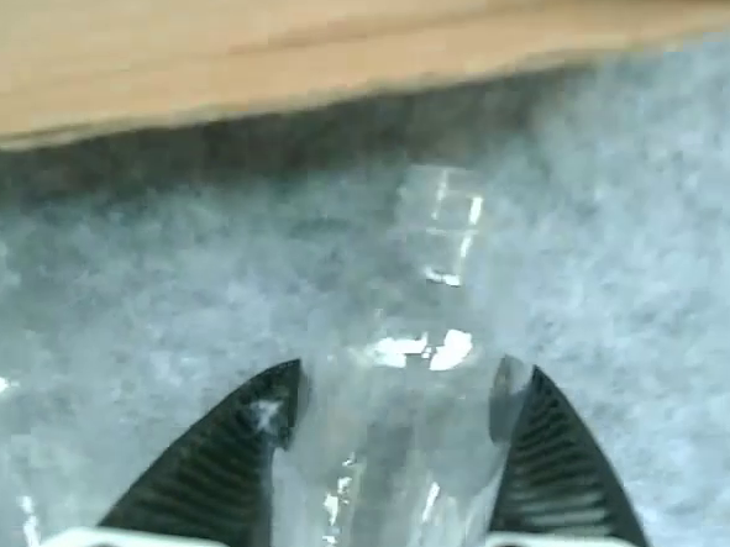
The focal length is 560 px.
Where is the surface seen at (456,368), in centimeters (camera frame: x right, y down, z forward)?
(2.0, 2.1, 12.1)

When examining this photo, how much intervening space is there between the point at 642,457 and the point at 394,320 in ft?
0.24

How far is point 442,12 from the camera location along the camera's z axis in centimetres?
9.3

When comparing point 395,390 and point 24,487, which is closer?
point 395,390

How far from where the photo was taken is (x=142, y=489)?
8.3 cm

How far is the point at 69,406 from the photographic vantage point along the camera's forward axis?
0.14 meters

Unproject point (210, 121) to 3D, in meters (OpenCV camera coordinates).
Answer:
(-0.030, -0.029, 0.108)

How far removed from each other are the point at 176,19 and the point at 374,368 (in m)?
0.08

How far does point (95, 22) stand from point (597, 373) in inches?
4.85

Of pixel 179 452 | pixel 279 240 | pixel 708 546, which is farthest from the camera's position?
pixel 708 546

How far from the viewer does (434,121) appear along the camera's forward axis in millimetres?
103

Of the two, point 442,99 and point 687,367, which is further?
point 687,367

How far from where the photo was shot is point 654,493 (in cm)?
14.1

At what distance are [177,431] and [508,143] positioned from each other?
105mm

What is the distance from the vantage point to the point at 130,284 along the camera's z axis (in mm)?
123

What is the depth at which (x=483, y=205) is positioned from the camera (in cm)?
11.0

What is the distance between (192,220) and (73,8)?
0.04 m

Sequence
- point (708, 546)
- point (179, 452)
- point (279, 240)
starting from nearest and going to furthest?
point (179, 452), point (279, 240), point (708, 546)

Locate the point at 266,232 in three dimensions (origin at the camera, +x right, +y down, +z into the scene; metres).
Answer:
(-0.021, -0.008, 0.116)

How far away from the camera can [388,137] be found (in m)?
0.11

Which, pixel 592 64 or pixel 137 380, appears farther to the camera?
pixel 137 380

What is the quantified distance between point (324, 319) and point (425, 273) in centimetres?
2.5

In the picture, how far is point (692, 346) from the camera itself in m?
0.12
